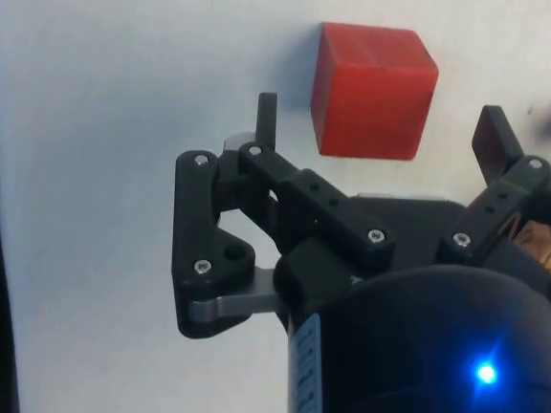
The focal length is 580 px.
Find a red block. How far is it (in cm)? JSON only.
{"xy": [377, 73], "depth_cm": 25.7}
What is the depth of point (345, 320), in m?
0.12
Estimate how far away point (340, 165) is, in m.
0.34
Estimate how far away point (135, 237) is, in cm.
36.5
